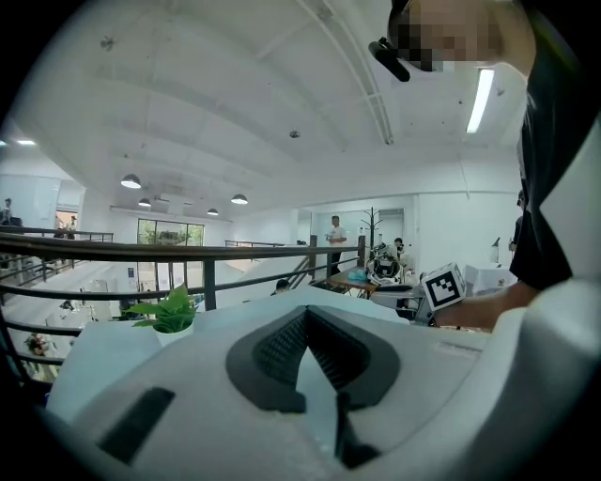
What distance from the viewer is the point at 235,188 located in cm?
545.9

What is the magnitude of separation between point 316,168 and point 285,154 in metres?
1.016

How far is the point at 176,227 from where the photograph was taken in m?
4.584

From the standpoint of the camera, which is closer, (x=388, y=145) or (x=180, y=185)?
(x=388, y=145)

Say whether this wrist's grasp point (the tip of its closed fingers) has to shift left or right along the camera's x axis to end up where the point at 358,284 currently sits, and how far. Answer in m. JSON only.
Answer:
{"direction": "right", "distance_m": 0.476}

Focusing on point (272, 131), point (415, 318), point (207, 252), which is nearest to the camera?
point (415, 318)

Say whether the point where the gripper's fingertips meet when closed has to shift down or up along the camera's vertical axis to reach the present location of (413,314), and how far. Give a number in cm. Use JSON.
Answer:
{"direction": "down", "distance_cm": 10.7}

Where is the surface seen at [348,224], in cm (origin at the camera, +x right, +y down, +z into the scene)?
(154.4, -47.6, 478.5)

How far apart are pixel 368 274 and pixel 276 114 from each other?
3.349 metres

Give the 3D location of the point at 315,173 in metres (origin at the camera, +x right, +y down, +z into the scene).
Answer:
(0.334, -1.891, 3.870)

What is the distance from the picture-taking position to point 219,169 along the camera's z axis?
4243mm

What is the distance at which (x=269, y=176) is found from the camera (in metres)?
4.914

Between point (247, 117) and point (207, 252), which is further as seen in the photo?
point (247, 117)

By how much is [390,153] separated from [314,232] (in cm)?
340.7

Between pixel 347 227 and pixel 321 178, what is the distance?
6.438ft

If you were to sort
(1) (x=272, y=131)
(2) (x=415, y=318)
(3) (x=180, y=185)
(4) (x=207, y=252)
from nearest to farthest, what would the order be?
(2) (x=415, y=318)
(4) (x=207, y=252)
(1) (x=272, y=131)
(3) (x=180, y=185)

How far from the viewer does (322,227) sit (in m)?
5.241

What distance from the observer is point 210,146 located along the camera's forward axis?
3.114 m

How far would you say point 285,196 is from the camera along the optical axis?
457.6 centimetres

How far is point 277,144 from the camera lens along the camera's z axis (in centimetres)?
335.9

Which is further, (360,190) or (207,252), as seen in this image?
(360,190)

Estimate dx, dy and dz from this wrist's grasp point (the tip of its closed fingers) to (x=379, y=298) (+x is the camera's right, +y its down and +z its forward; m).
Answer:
(0.158, 0.078, 0.168)

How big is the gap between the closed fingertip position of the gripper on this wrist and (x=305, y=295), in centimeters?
79.5

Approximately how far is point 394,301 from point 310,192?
13.137 ft

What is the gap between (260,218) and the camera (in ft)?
17.499

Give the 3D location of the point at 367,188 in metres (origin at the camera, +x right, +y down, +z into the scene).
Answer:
(1.470, -1.173, 3.038)

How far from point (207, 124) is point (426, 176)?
16.327 ft
